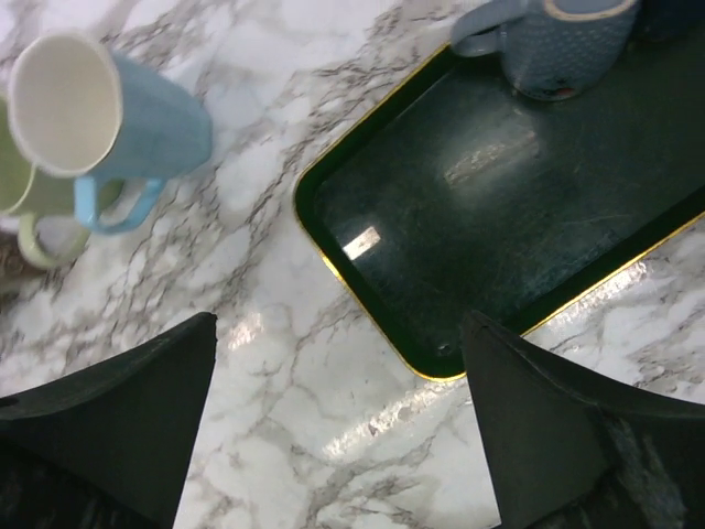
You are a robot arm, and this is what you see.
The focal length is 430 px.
What distance is point (185, 211) from the camera at (m)? Return JSON.
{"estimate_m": 0.362}
Which of these is closer to the viewer: point (57, 273) or point (29, 100)? Return JSON.
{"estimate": "point (29, 100)"}
How far is point (616, 88) from where the picture was taken (m)? Return JSON.
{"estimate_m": 0.274}
Estimate the camera's range to point (572, 271). I need it in m. Return JSON.
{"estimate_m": 0.291}
